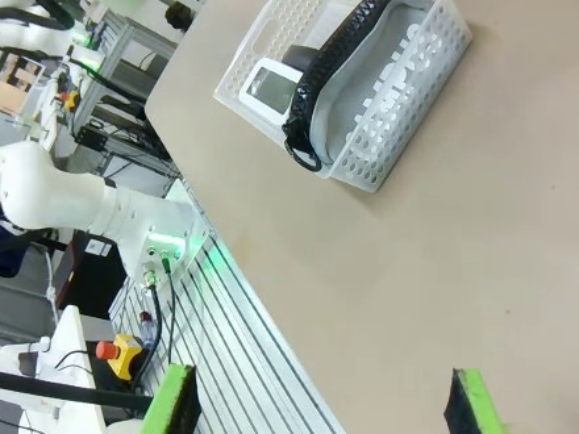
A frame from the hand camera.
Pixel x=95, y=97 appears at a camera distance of 2.17 m.
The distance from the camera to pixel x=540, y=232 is 0.34 m.
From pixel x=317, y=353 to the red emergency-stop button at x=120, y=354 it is 0.69 m.
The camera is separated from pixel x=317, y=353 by 0.47 m.
